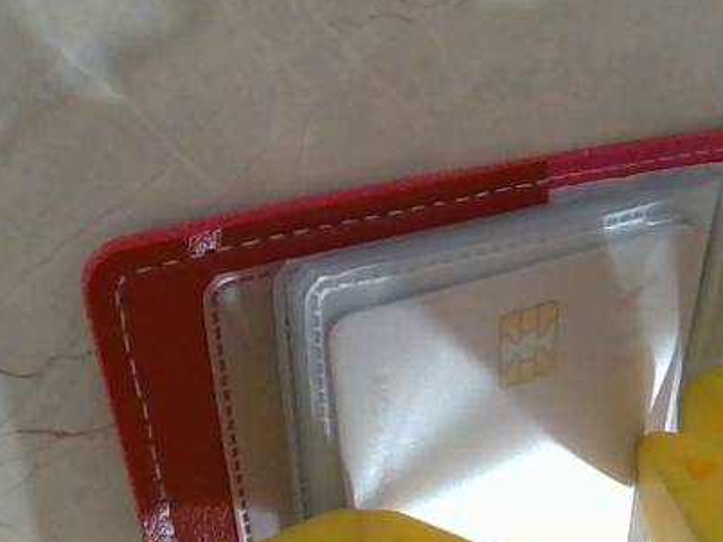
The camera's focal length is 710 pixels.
i need the depth for the whitish credit card at pixel (475, 388)
Give it in metres. -> 0.093 m
What distance separates pixel (15, 74) from the camera (metres)? -> 0.067 m
Estimate the distance from the camera to pixel (410, 442). Give it in metres. -> 0.092 m
Let me know the depth of pixel (211, 416). Give it in metres. -> 0.085 m
For this image, determine the depth of pixel (473, 348). Give it in metres. -> 0.091 m
What's the z-distance of pixel (425, 407) from the camera (metres)? -> 0.091 m
From where this photo was taken, how far away is pixel (328, 285) (metres)? -> 0.081 m
Please compute the straight-line distance between the whitish credit card at pixel (475, 388) and pixel (473, 348). Give it in metres. -> 0.006 m
